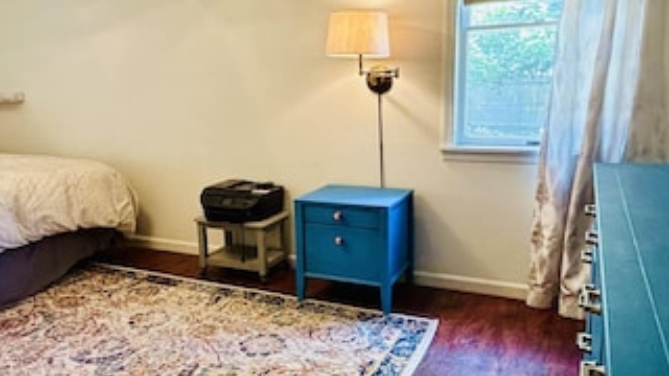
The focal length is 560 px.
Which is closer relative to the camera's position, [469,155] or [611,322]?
[611,322]

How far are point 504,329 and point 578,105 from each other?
1125mm

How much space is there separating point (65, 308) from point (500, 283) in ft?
7.90

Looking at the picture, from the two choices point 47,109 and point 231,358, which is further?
point 47,109

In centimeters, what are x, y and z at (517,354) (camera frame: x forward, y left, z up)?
(248, -81, -74)

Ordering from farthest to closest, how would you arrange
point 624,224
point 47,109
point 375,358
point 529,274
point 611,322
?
point 47,109 > point 529,274 > point 375,358 > point 624,224 > point 611,322

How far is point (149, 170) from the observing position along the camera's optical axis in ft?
13.1

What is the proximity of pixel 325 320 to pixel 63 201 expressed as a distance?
1787mm

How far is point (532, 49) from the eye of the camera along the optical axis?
9.58 feet

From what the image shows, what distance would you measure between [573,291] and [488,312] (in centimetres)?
43

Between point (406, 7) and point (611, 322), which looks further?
point (406, 7)

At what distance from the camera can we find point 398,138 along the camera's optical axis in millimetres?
3197

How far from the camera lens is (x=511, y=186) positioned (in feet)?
9.82

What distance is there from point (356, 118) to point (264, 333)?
135cm

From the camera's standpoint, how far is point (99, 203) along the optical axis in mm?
3570

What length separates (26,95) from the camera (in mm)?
4346

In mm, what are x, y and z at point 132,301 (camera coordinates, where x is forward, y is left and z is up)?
(3095, 1144, -645)

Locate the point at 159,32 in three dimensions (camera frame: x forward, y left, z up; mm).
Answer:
(3739, 1186, 1052)

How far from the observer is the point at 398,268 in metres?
3.03

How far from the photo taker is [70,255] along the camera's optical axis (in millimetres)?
3489

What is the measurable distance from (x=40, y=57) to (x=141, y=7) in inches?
42.2

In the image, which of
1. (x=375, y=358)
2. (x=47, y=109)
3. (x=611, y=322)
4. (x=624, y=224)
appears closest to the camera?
(x=611, y=322)

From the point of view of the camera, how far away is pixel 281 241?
3.64 m
